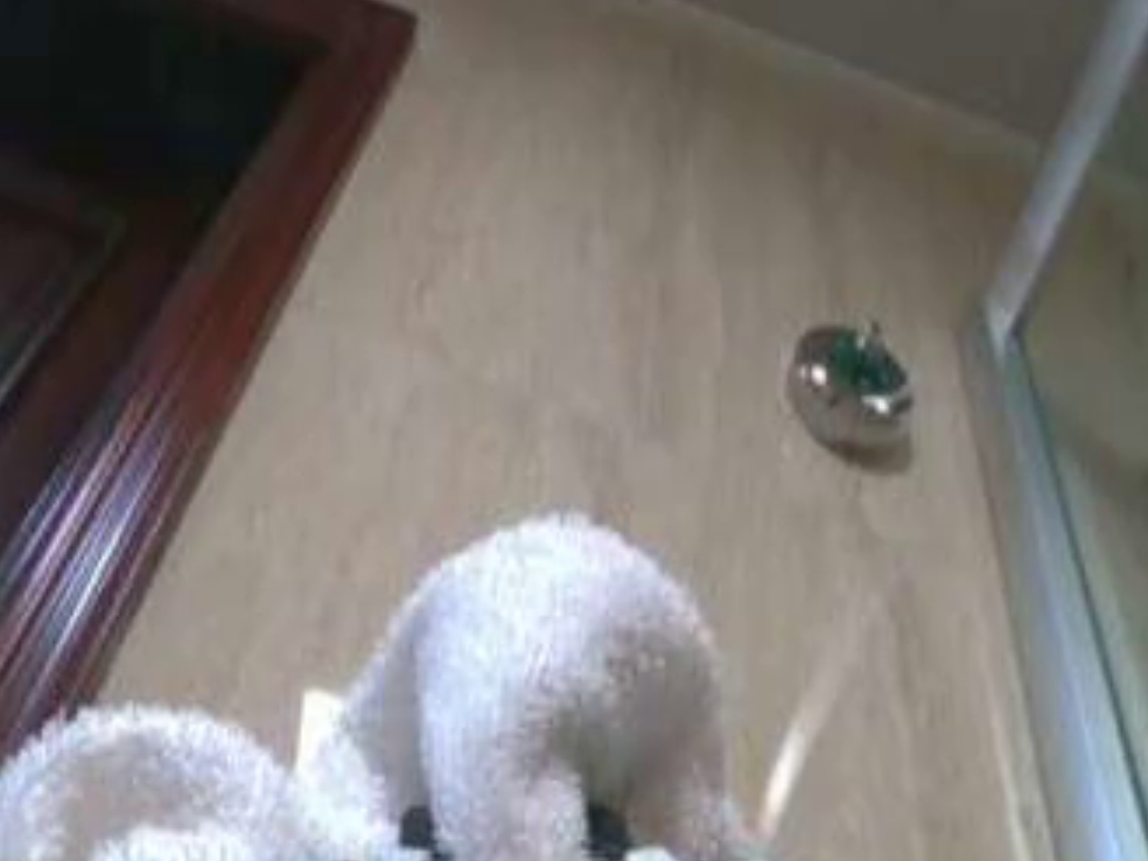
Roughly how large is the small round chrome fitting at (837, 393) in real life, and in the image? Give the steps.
Actual span: about 9.4 cm
Opposite edges: (785, 393), (911, 393)
Span in pixels = 911 - 785 = 126 px
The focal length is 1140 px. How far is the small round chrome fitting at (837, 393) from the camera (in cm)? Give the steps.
Distance from the camera = focal length * actual span / span in pixels = 1140 * 9.4 / 126 = 85.0 cm
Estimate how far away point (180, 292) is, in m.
0.744
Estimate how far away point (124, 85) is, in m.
1.042
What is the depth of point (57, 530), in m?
0.595
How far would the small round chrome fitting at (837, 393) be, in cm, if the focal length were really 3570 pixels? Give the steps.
Distance from the camera = focal length * actual span / span in pixels = 3570 * 9.4 / 126 = 266.3 cm
